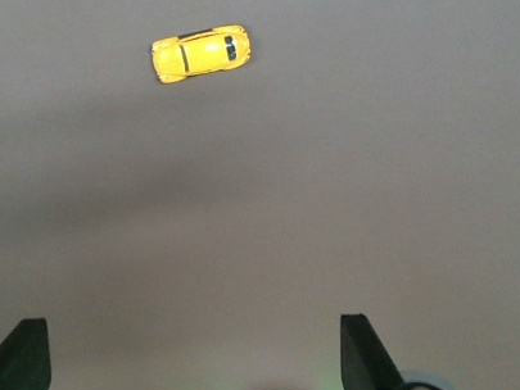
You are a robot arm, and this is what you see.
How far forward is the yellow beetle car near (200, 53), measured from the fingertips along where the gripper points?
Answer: Still 35.7 centimetres.
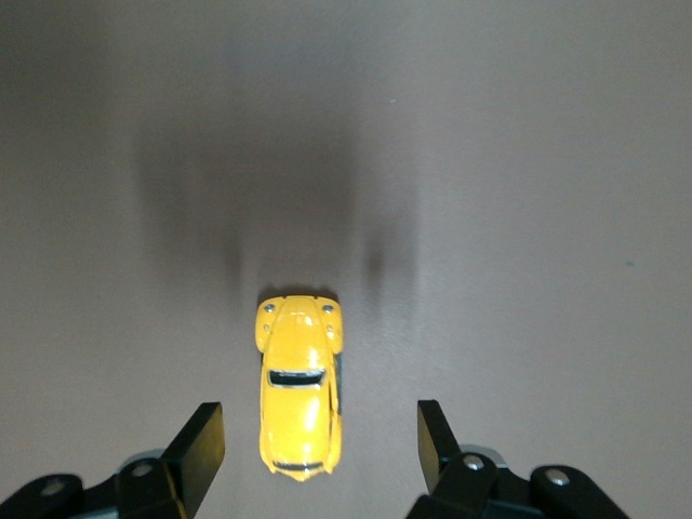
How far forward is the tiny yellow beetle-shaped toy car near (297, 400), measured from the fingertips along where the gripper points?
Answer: Still 3.2 centimetres.
